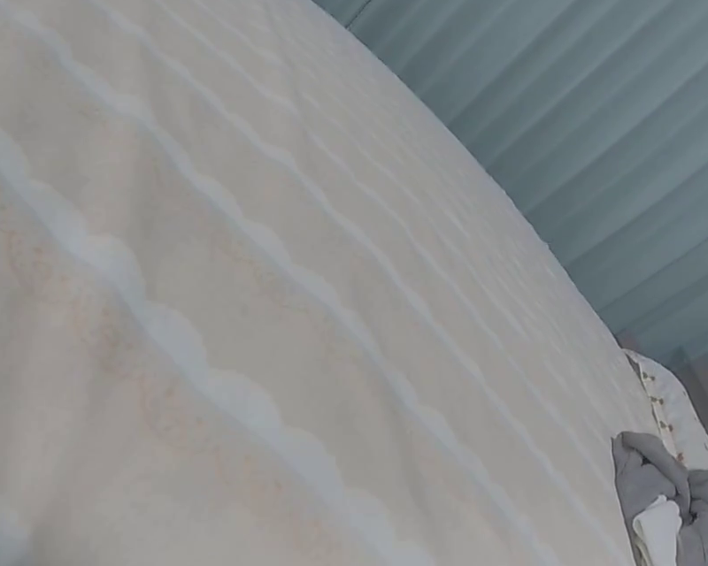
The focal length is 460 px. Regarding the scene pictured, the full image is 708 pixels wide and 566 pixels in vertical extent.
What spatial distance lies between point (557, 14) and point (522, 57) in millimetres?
161

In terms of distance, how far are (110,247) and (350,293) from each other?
0.118 m

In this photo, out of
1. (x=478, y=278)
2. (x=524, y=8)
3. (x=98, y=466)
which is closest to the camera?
(x=98, y=466)

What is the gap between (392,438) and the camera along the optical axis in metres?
0.177

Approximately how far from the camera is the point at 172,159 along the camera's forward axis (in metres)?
0.184

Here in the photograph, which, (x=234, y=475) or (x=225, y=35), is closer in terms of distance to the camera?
(x=234, y=475)

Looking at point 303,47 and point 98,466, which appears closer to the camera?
point 98,466

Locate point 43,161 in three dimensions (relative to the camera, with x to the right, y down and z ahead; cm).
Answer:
(-9.9, -4.5, 13.0)

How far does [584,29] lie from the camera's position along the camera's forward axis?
1244mm

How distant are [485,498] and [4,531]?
204 millimetres

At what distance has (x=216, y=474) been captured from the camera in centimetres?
10.8

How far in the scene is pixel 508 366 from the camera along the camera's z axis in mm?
342

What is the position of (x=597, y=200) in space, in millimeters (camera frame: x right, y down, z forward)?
(759, -269, 1423)

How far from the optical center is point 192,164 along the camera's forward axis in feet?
0.628

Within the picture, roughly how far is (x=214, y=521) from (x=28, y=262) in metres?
0.086

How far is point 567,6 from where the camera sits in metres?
1.229

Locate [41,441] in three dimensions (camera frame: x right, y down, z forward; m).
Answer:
(-0.066, 0.033, 0.078)

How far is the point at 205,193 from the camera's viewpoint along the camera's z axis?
0.184 m

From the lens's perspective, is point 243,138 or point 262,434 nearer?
point 262,434

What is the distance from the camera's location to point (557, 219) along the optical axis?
1476 mm

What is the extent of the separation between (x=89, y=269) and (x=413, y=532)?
0.465 ft

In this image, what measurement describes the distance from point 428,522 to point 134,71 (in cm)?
24.9

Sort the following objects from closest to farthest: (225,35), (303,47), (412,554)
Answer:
(412,554), (225,35), (303,47)
